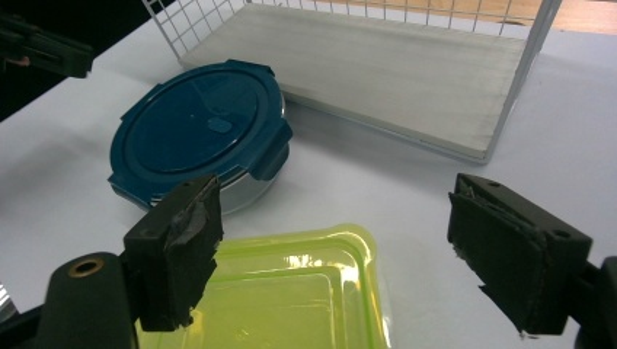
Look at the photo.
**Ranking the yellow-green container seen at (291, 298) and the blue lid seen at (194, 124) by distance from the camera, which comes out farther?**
The blue lid

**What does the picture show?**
Black gripper fingers are over a white table with a round blue-lidded container, a yellow-green plastic item and a white wire rack with a pale board.

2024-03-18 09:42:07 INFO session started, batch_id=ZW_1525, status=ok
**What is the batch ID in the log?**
ZW_1525

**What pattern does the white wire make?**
It forms a grid of crossing wires.

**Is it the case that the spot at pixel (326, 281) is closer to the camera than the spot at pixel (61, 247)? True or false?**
True

